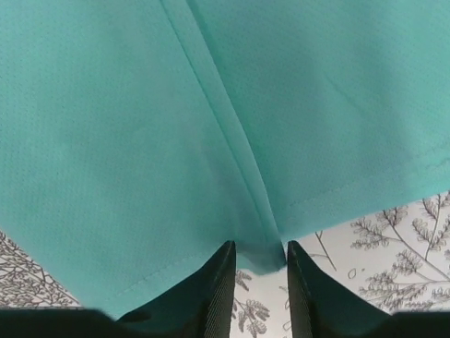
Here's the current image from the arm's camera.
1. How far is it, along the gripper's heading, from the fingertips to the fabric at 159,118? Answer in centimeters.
2.3cm
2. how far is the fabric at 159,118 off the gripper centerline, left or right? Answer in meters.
Left by 0.036m
